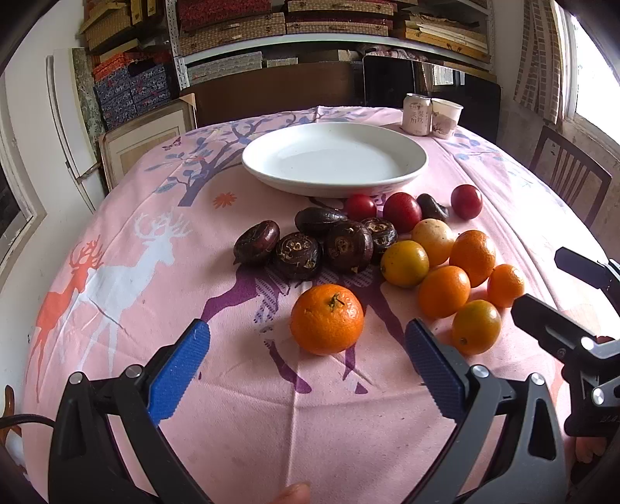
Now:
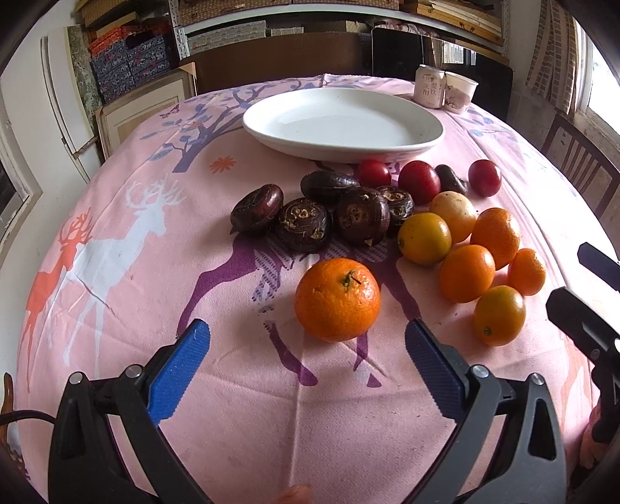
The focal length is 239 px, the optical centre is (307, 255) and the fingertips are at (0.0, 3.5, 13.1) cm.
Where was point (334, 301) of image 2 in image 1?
[322, 319]
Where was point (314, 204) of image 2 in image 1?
[307, 237]
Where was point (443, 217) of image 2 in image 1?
[422, 243]
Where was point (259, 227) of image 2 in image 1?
[259, 259]
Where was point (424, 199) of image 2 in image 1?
[405, 227]
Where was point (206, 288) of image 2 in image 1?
[213, 312]
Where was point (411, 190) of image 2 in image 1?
[394, 220]
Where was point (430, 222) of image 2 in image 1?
[408, 249]
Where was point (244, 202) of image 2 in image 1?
[245, 237]
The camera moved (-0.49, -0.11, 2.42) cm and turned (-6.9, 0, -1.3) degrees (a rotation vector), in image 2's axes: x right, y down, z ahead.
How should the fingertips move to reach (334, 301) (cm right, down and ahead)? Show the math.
In image 1: (322, 319)
Lens distortion: small
Without the rotation = (322, 319) rotated by (6.9, 0, 1.3) degrees = (321, 289)
Shift in x = 321 - 334 = -13 px
Pixels from centre = 321 - 307 = 14 px
Depth = (focal length × move right - pixels from centre × move ahead) / shift = (239 × (-0.49) - 14 × 2.42) / (-13) = (-117.11 - 33.88) / (-13) = -150.99 / (-13) = 11.6 cm
Right of the camera = (x - centre x) × depth / focal length = (334 - 307) × 11.6 / 239 = 1.3 cm
Down from the camera = (y - centre y) × depth / focal length = (301 - 255) × 11.6 / 239 = 2.2 cm
From the fingertips = (right, down, depth) - fingertips = (1.3, 2.2, 11.6) - (0.0, 3.5, 13.1) = (1.3, -1.3, -1.5) cm
Between the fingers? maybe
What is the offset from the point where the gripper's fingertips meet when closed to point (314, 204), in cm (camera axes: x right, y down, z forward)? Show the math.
In image 1: (307, 237)
Lens distortion: small
Without the rotation = (307, 237) rotated by (6.9, 0, 1.3) degrees = (308, 208)
Shift in x = 308 - 314 = -6 px, too small to triangulate
Depth by eye ≈ 17.0 cm
Right of the camera = (x - centre x) × depth / focal length = (314 - 307) × 17.0 / 239 = 0.5 cm
Down from the camera = (y - centre y) × depth / focal length = (204 - 255) × 17.0 / 239 = -3.6 cm
From the fingertips = (right, down, depth) - fingertips = (0.5, -3.6, 17.0) - (0.0, 3.5, 13.1) = (0.5, -7.1, 3.9) cm
Between the fingers? no
